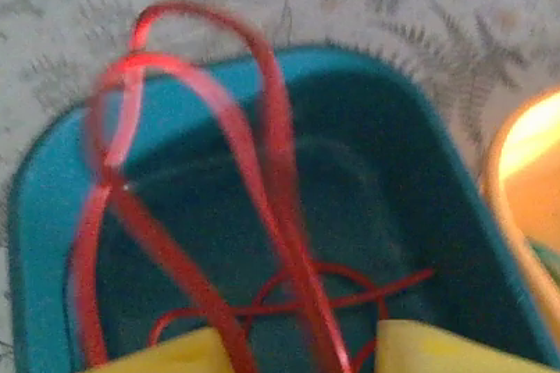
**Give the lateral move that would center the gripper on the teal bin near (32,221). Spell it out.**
Left ten centimetres

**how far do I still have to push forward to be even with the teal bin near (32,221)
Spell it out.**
Nine centimetres

